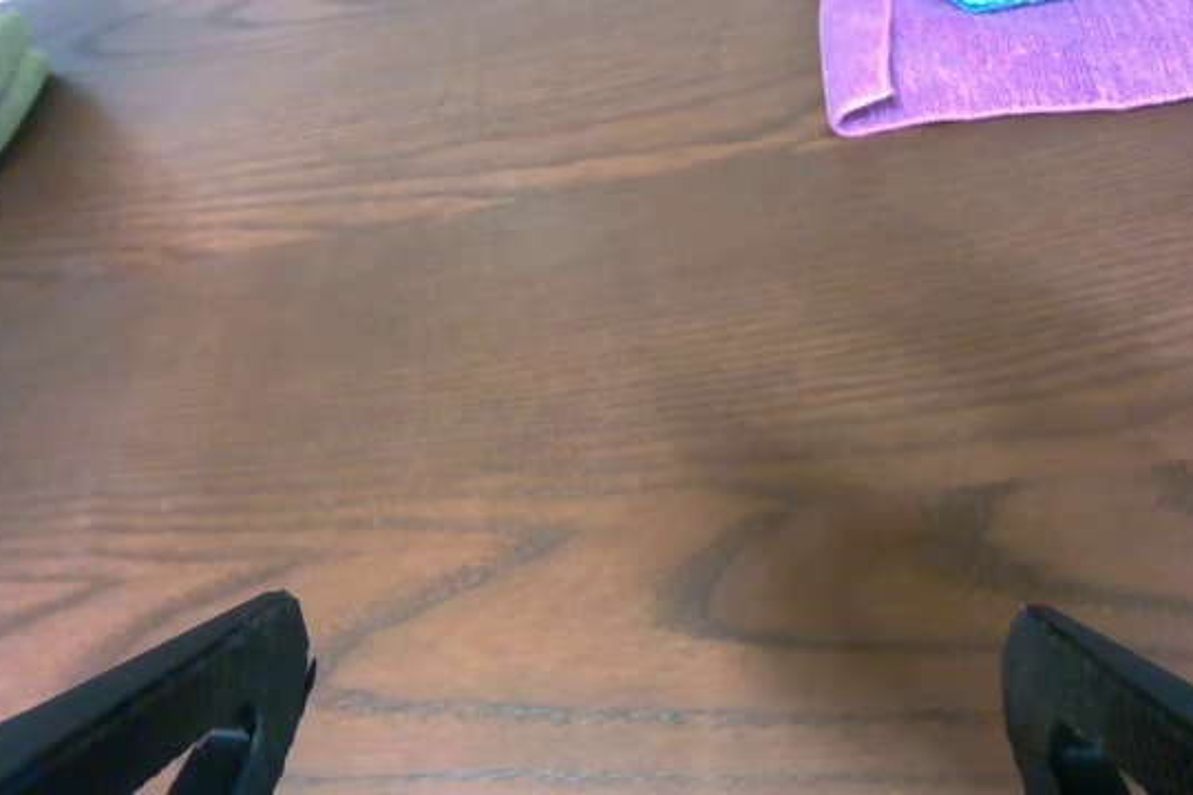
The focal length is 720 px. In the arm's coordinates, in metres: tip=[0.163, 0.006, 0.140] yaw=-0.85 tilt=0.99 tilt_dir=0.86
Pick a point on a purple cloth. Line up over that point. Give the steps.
Purple cloth: at (928, 62)
Going straight down, the gripper lands at: (749, 756)
Gap right in the picture ≈ 0.108 m
Gap up in the picture ≈ 0.302 m
Picture right, in the arm's axes = (cos(yaw), sin(yaw)) = (cos(-0.85), sin(-0.85)) = (0.660, -0.751)
Picture up, in the arm's axes = (-sin(yaw), cos(yaw)) = (0.751, 0.660)
Move = gap right × picture right + gap up × picture up = 0.108 × (0.660, -0.751) + 0.302 × (0.751, 0.660) = (0.298, 0.118) m
Target = tip + move = (0.163, 0.006) + (0.298, 0.118) = (0.461, 0.124) m
Distance to move = √(0.298² + 0.118²) = 0.321 m
Lined up already (within 0.02 m)? 0.321 ≥ 0.02, so no
